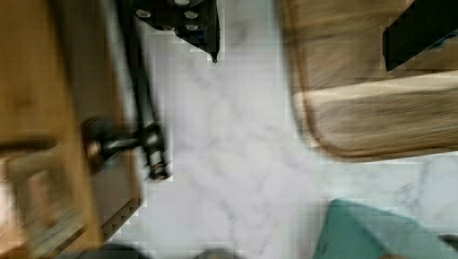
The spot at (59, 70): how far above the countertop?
13 cm

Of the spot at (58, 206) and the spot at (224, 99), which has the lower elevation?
The spot at (224, 99)

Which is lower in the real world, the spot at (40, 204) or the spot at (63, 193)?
The spot at (63, 193)

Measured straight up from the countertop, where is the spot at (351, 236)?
7 cm

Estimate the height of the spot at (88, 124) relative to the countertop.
10 cm

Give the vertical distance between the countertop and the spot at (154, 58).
0 cm

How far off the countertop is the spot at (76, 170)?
13 cm

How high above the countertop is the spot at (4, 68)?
13 cm

